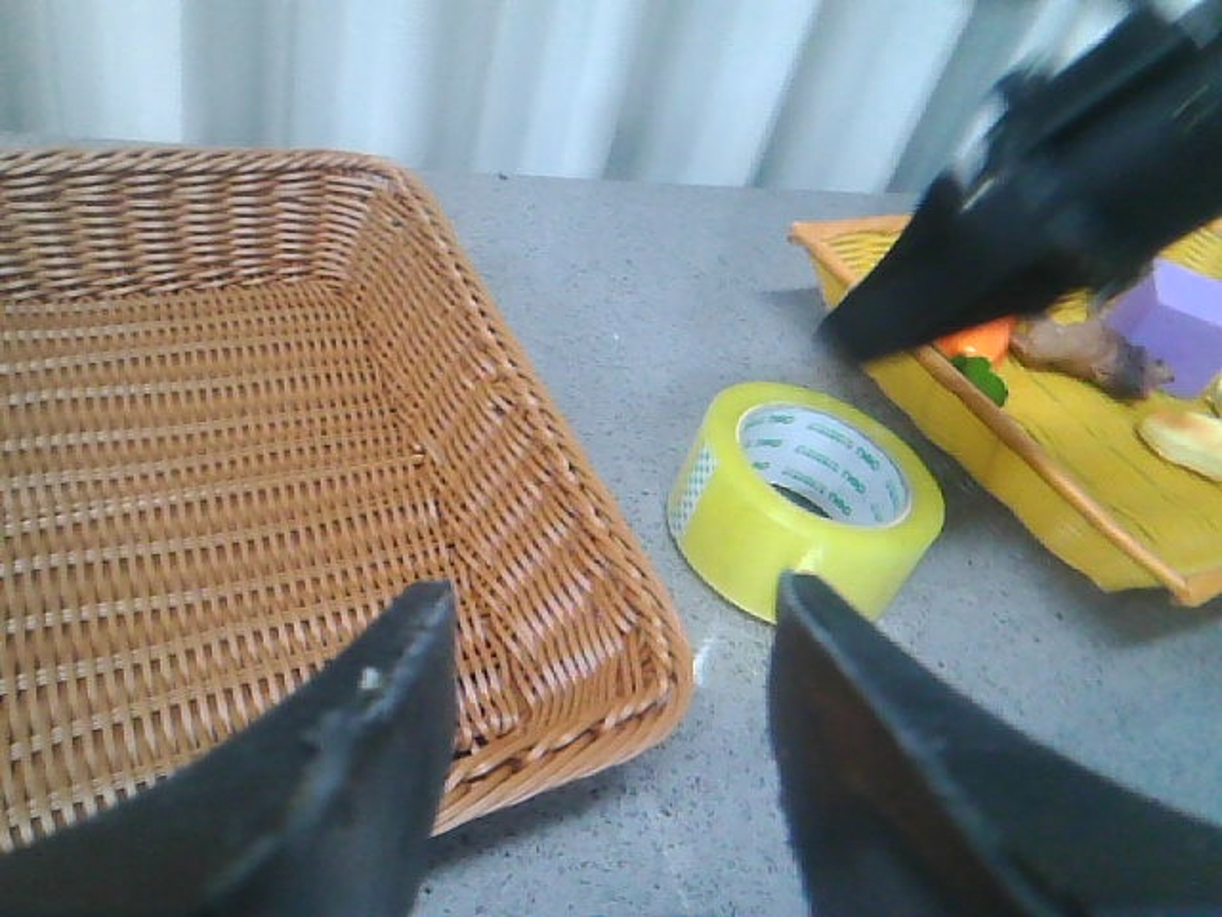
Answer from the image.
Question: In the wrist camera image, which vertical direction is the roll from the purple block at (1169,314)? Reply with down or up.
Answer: down

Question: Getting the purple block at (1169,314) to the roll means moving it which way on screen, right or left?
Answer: left

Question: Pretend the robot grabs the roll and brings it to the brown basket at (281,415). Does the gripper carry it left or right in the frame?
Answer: left

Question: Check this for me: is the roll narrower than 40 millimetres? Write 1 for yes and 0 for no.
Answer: 0

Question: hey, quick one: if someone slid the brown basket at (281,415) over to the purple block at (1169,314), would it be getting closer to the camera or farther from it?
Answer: farther

